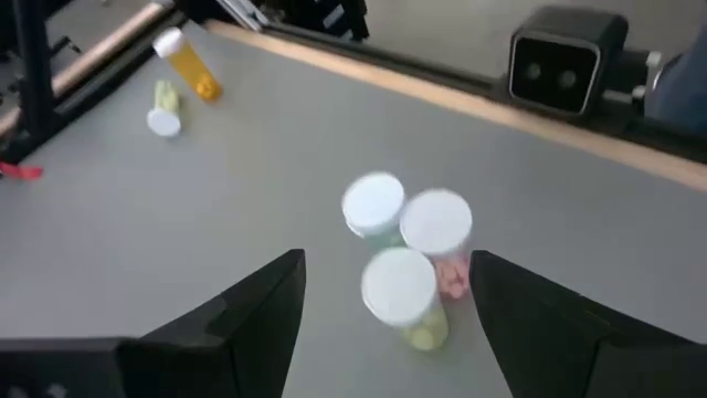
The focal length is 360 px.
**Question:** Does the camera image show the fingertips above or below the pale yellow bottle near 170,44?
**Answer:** In the camera image, the fingertips are below the pale yellow bottle near 170,44.

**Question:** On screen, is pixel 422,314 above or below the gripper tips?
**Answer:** Pixel 422,314 appears below the gripper tips in the image.

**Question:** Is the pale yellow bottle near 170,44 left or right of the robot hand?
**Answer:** In this image, the pale yellow bottle near 170,44 sits on the gripper's left.

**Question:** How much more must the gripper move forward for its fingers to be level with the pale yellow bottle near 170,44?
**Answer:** Projected onto the approach axis, the distance from the fingertips to the pale yellow bottle near 170,44 comes to 0.22 metres.

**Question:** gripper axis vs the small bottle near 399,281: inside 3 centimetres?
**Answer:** yep

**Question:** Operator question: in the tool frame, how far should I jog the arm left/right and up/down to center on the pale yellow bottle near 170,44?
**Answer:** Aligning the claw with the pale yellow bottle near 170,44 in the end effector's frame takes 0.16 metres left and 0.08 metres up.

